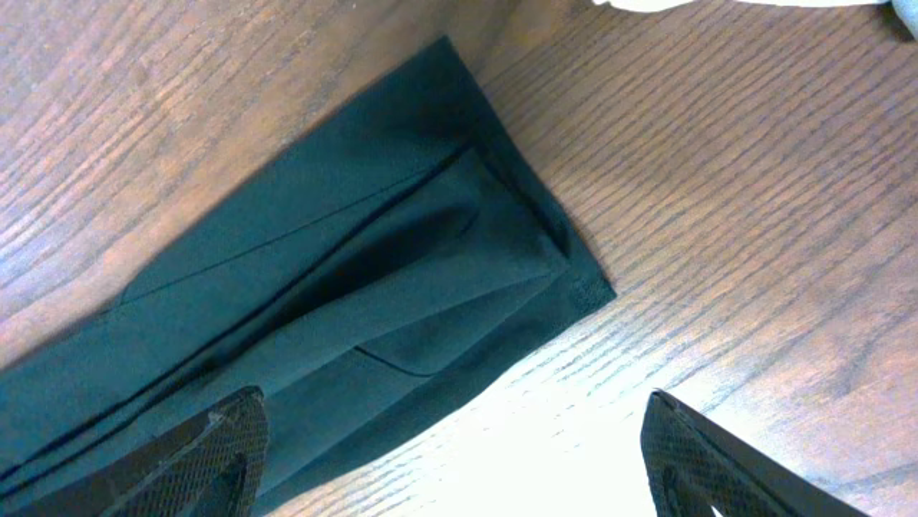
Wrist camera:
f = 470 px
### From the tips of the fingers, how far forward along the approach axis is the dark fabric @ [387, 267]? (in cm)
11.3cm

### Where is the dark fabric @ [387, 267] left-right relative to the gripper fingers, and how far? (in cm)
left by 3.0cm

